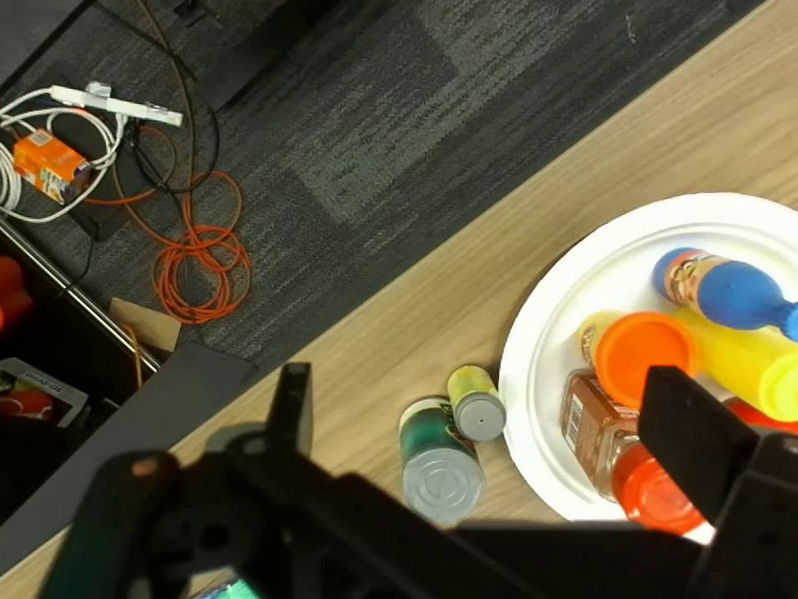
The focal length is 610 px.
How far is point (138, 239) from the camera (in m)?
1.46
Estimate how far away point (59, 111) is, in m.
1.37
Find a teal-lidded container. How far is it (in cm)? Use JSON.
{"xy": [440, 463], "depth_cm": 32.7}
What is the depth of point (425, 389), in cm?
38.6
